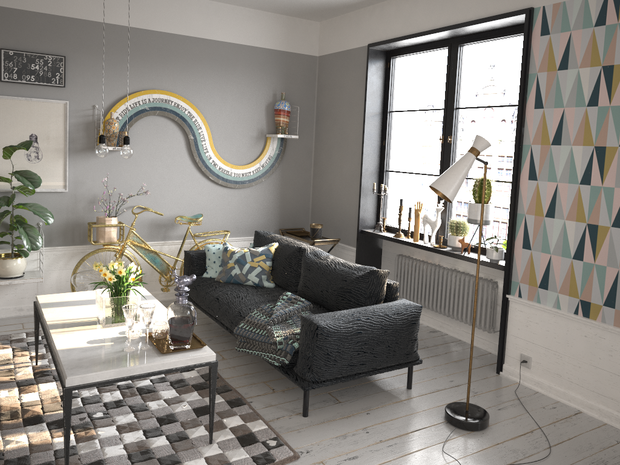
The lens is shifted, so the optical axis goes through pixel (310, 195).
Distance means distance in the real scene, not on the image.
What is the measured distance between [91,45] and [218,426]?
11.5ft

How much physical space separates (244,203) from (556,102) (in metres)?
3.28

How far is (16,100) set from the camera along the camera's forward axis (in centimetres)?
451

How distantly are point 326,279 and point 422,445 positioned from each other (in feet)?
4.29

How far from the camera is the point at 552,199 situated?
360cm

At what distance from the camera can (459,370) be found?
3.96m

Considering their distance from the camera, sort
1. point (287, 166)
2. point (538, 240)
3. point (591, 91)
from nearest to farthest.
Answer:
point (591, 91)
point (538, 240)
point (287, 166)

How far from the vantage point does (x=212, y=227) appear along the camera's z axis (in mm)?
5587

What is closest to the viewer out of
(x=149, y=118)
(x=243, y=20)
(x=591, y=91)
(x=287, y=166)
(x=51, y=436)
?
(x=51, y=436)

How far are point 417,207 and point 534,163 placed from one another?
50.8 inches

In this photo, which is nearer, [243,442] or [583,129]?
[243,442]

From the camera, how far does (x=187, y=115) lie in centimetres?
529

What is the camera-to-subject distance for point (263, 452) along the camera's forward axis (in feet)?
9.03

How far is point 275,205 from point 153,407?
306cm

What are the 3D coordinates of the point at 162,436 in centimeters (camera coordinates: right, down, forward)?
(-79, 128, 285)

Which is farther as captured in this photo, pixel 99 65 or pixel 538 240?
pixel 99 65

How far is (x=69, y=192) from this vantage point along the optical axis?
483 centimetres

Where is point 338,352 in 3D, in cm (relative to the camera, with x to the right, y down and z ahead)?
(16, 92, 314)

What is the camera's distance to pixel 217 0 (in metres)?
5.33

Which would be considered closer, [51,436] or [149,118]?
[51,436]

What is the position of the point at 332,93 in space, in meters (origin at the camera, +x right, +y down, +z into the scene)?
(0.25, -1.11, 5.80)

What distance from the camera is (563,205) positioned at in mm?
3529

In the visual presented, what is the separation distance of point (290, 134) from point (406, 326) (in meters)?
3.07
